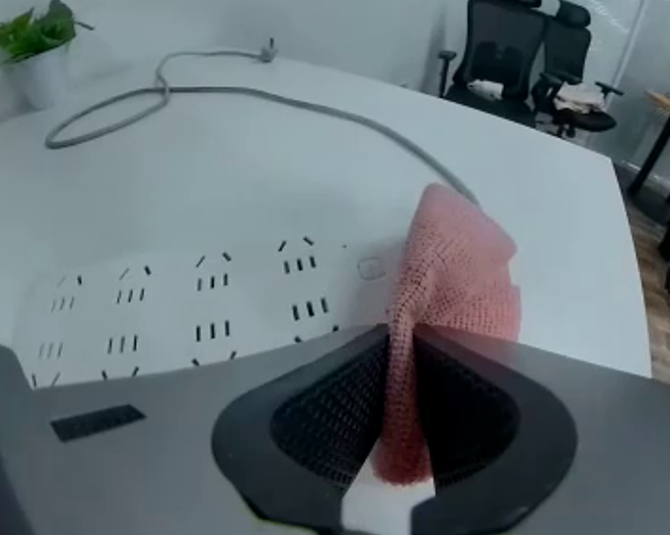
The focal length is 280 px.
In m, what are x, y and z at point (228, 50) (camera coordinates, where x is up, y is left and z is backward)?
(0.494, 0.291, -0.565)

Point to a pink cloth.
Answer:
[453,275]

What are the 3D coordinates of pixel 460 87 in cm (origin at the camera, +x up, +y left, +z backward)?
(106.8, -73.0, -136.5)

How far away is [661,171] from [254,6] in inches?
120.34

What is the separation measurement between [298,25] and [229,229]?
3.042ft

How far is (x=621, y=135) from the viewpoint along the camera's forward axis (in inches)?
54.97

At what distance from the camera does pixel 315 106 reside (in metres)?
0.327

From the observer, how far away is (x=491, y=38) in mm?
1128

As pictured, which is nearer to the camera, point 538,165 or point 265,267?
point 265,267

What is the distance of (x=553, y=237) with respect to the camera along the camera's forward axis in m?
0.185

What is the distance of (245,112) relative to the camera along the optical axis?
0.328 m

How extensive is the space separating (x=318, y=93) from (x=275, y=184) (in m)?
0.233

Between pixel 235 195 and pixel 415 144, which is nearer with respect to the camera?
pixel 235 195

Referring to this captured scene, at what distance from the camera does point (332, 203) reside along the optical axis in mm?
215

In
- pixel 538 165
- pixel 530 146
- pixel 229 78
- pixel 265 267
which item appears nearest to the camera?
pixel 265 267

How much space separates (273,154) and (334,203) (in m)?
0.096

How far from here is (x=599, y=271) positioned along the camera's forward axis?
0.531ft

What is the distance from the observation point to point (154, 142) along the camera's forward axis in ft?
0.932
